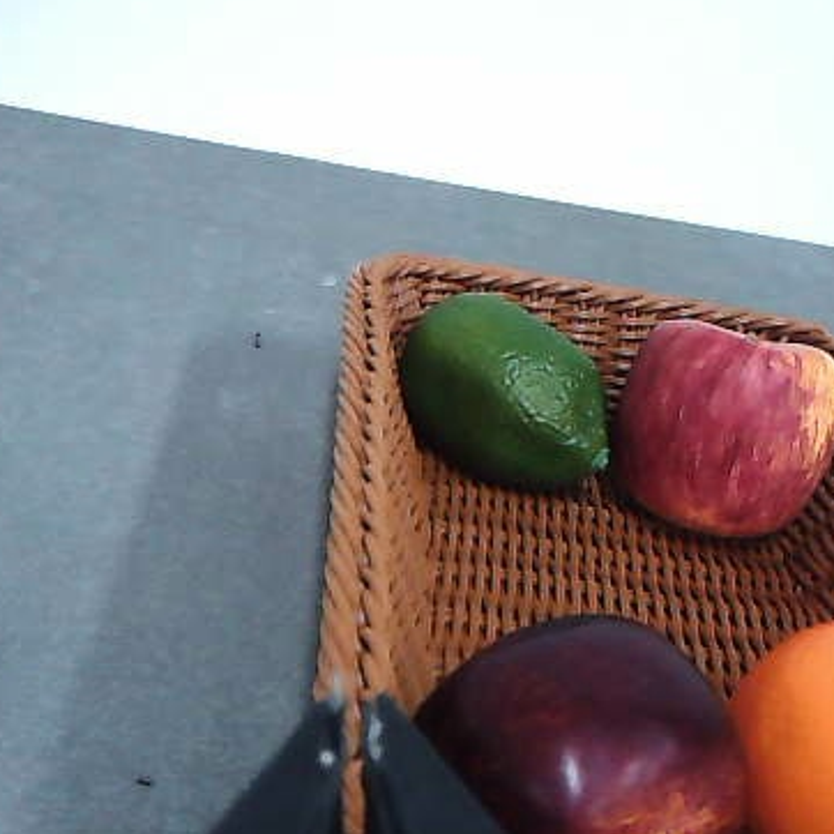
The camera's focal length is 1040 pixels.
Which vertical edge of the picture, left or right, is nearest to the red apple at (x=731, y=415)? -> right
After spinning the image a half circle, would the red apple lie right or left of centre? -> left
